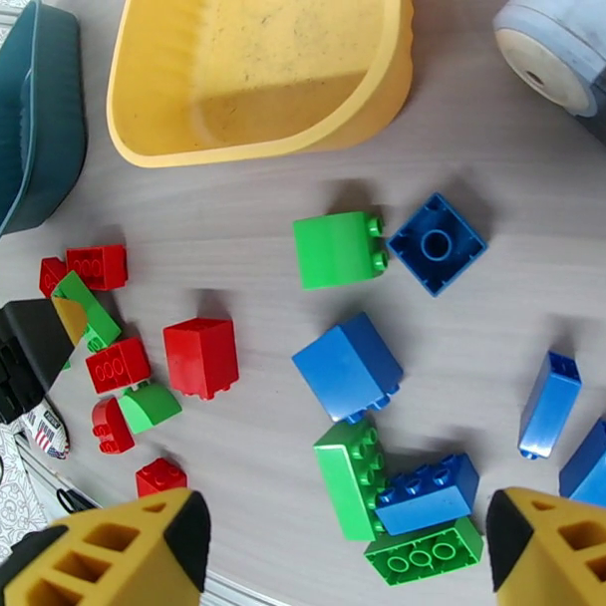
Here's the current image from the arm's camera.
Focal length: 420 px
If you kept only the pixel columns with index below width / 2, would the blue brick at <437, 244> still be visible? no
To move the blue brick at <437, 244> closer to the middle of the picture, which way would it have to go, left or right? left
